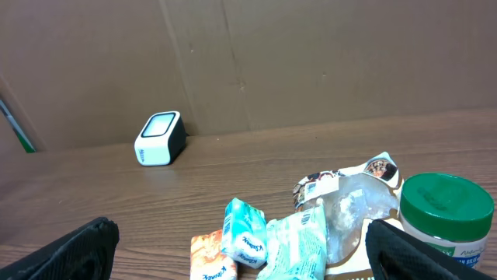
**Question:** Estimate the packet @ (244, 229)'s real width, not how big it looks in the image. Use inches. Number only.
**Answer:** 2.1

